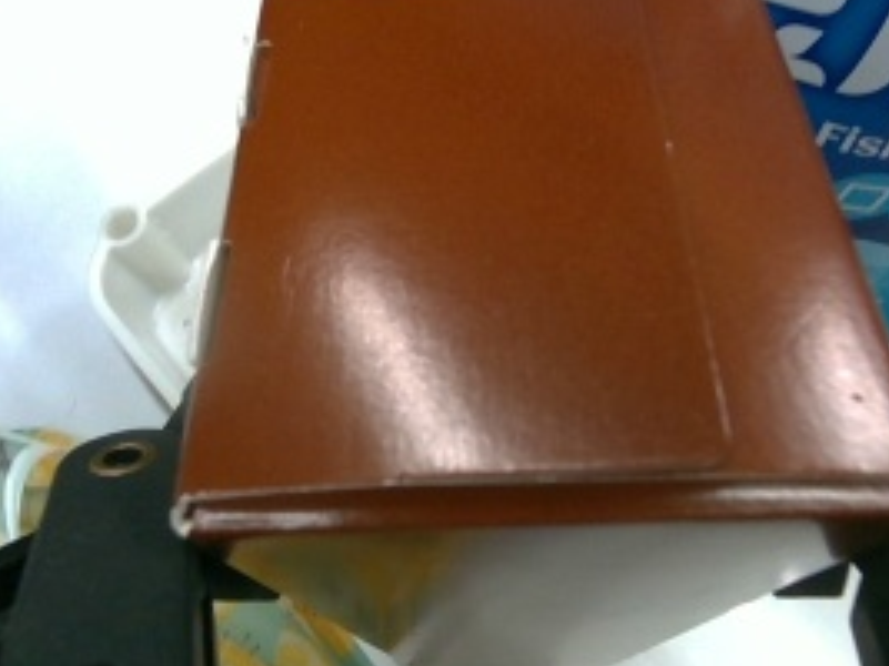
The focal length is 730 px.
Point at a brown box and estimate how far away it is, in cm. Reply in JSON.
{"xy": [554, 427], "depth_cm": 6.1}
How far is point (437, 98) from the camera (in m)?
0.081
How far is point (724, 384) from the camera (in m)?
0.063
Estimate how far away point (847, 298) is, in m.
0.068
